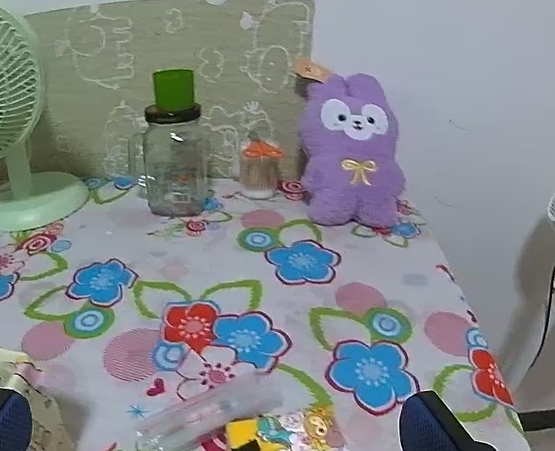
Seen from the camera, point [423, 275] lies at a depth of 49.1 cm.
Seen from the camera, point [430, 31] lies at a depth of 60.8 cm.
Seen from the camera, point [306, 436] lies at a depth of 26.9 cm.
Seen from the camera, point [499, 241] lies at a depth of 77.4 cm.
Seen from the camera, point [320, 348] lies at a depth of 38.0 cm.
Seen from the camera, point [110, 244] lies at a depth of 51.4 cm.
